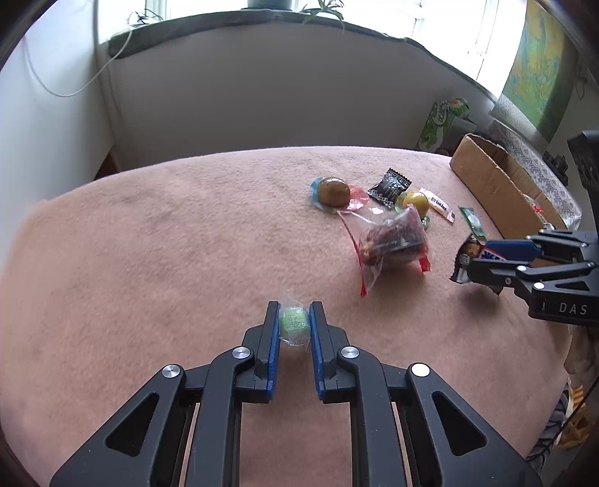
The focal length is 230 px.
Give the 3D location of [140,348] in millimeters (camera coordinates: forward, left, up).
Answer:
(104, 91, -58)

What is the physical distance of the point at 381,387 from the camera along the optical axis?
6.0cm

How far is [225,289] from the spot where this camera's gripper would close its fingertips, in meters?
0.04

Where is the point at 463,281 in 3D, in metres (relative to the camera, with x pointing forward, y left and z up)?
(0.148, -0.135, -0.026)

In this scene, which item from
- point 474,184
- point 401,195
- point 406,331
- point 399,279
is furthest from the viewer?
point 474,184

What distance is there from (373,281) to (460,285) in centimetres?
9.5

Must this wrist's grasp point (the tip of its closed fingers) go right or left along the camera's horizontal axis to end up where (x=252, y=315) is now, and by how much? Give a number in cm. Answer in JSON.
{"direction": "left", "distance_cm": 2.5}

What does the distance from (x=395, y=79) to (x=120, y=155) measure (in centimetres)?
90.2

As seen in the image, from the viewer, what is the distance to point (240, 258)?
0.15 meters

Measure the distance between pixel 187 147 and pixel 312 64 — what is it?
1.420 ft

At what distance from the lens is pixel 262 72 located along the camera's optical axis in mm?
468

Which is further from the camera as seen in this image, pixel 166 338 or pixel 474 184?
pixel 474 184

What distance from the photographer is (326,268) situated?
0.504 feet

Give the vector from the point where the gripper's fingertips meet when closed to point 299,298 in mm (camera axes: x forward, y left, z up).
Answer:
(9, -3, 5)

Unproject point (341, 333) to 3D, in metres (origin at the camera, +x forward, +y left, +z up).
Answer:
(0.095, -0.020, -0.037)

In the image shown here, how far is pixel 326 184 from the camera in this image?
182 millimetres

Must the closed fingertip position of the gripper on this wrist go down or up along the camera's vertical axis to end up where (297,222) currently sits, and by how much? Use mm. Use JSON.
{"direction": "up", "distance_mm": 55}

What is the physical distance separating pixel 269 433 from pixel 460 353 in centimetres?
13.9

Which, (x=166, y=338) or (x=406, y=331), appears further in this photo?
(x=406, y=331)

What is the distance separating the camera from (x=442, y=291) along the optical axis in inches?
6.02

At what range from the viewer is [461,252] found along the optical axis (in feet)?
0.48

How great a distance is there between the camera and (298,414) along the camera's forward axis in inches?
3.85

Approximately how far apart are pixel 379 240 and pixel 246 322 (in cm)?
9.4

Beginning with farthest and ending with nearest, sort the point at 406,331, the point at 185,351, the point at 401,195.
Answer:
1. the point at 401,195
2. the point at 406,331
3. the point at 185,351

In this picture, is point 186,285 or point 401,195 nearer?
point 186,285

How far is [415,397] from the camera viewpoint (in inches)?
2.16

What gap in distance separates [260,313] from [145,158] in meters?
0.69
